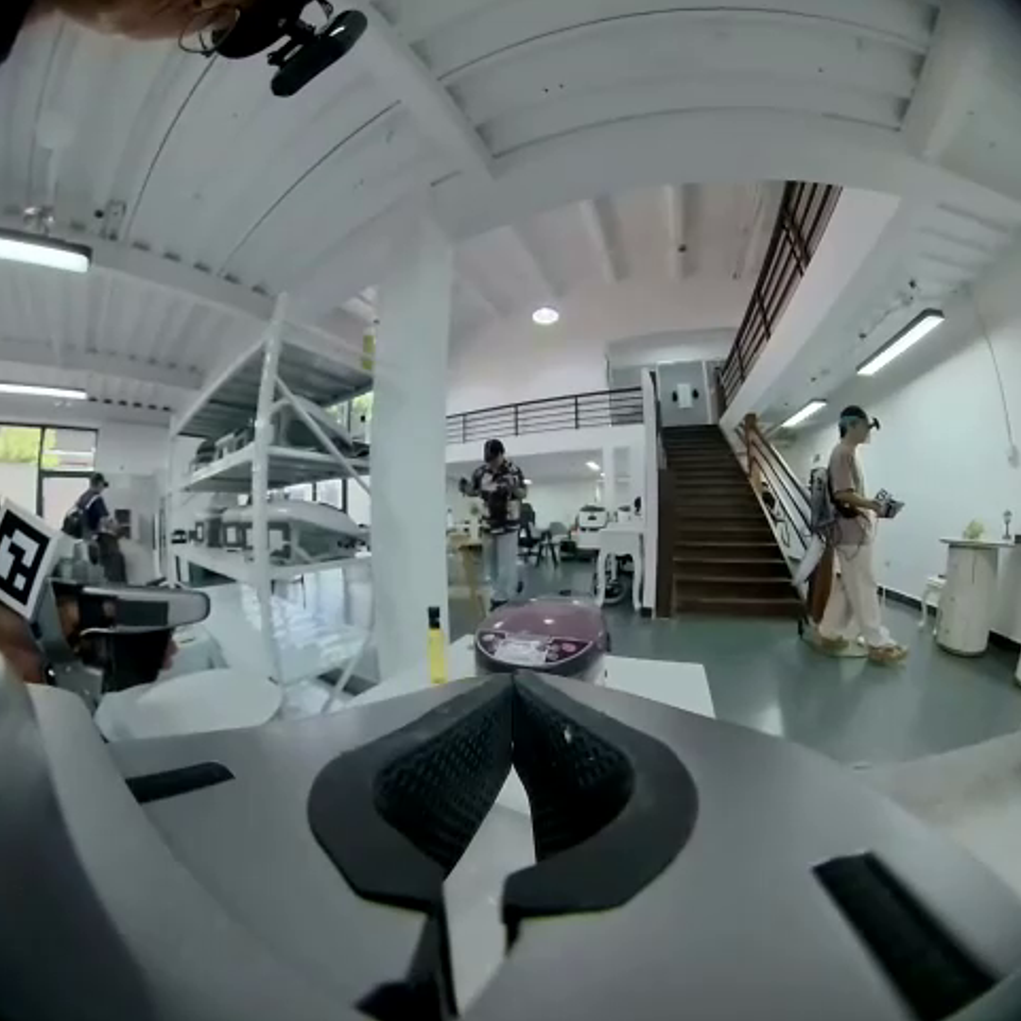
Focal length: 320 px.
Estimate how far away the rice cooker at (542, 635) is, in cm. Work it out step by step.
Actual span ~ 25.4 cm
Edge pixels: (474, 635), (608, 635)
Apparent span = 608 - 474 = 134 px
Distance = focal length * actual span / apparent span = 320 * 25.4 / 134 = 60.7 cm
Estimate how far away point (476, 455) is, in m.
7.837
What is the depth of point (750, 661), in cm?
170.4
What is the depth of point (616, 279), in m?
6.318
